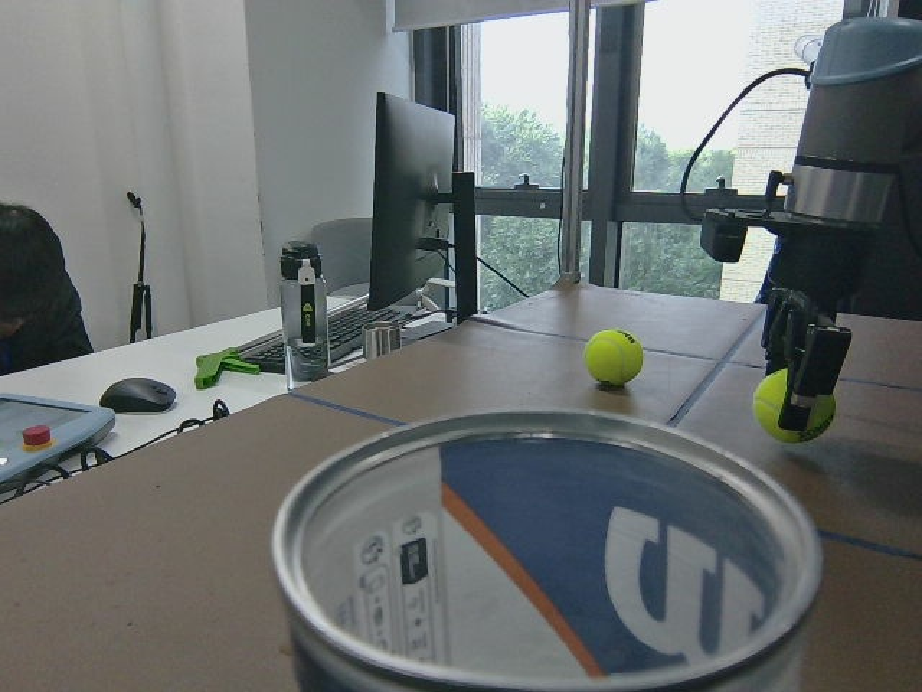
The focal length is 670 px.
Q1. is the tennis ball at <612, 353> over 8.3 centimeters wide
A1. No

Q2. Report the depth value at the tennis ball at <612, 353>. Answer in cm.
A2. 76

